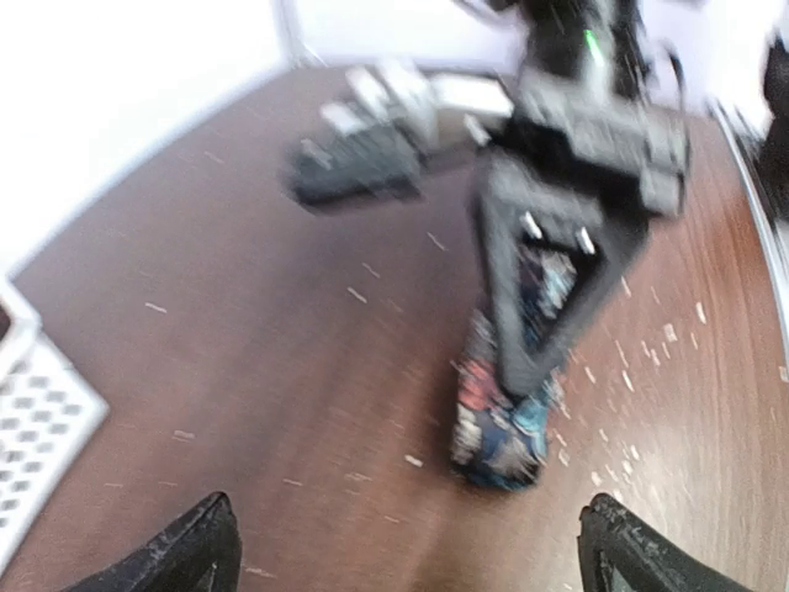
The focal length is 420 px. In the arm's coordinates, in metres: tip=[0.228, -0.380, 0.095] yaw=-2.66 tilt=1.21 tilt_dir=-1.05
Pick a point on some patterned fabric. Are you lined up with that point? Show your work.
Patterned fabric: pixel (499, 447)
Spot straight below the gripper: (428, 571)
Error right in the picture ≈ 0.030 m
Error up in the picture ≈ 0.041 m
Picture right, in the arm's axes = (cos(yaw), sin(yaw)) = (cos(-2.66), sin(-2.66)) = (-0.886, -0.463)
Picture up, in the arm's axes = (-sin(yaw), cos(yaw)) = (0.463, -0.886)
Move = error right * picture right + error up * picture up = 0.030 * (-0.886, -0.463) + 0.041 * (0.463, -0.886) = (-0.008, -0.050) m
Target = tip + move = (0.228, -0.380) + (-0.008, -0.050) = (0.220, -0.430) m
Distance to move = sqrt((-0.008)^2 + (-0.050)^2) = 0.051 m
Lined up (within 0.02 m)? 0.051 >= 0.02, so no
